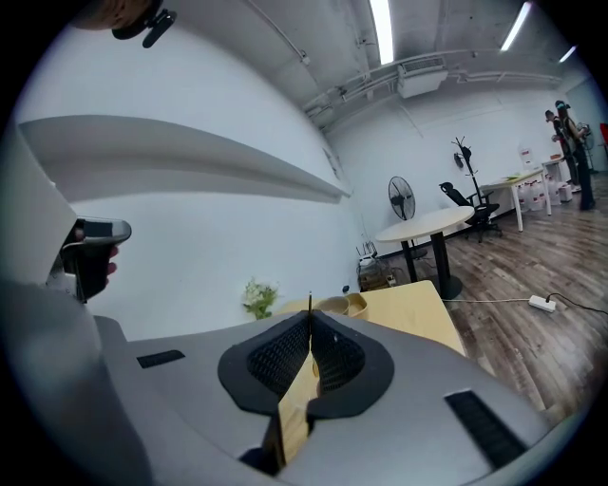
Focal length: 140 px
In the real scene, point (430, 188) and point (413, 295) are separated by 2.81 m, point to point.
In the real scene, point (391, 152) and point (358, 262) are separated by 2.18 m, point to point.
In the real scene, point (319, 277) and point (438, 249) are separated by 1.04 m, point to point.
